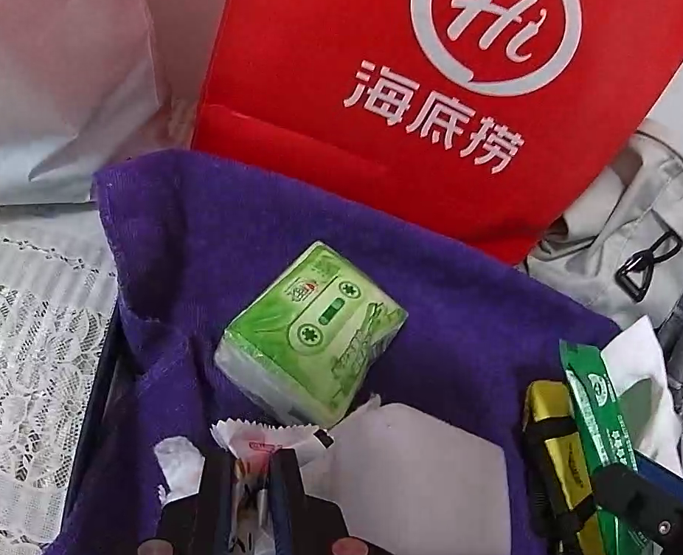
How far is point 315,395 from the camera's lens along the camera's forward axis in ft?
0.509

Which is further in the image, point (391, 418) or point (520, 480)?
point (520, 480)

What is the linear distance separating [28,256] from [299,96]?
148 millimetres

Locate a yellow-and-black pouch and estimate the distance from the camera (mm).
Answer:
(555, 463), 192 mm

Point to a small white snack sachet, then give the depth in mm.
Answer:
(248, 544), 109 mm

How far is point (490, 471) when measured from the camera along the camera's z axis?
0.163 metres

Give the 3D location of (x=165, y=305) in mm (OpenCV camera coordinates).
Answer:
(-65, 10, 159)

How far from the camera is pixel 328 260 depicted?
0.200 metres

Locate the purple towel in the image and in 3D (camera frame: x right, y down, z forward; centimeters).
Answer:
[182, 249], at (-6.7, -1.3, 18.6)

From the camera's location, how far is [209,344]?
6.74 inches

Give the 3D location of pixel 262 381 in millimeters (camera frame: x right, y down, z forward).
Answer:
(-28, 37, 155)

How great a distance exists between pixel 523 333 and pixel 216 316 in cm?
19.6

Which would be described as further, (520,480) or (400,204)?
(400,204)

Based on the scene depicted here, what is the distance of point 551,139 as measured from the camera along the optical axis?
0.734 ft

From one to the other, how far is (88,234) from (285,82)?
0.392 ft

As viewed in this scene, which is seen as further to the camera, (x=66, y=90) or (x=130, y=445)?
(x=66, y=90)

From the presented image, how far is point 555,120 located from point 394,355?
0.503 feet

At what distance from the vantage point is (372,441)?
0.441ft

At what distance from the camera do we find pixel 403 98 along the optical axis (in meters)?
0.209

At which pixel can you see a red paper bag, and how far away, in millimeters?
(440, 42), 186 millimeters

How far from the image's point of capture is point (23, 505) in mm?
110
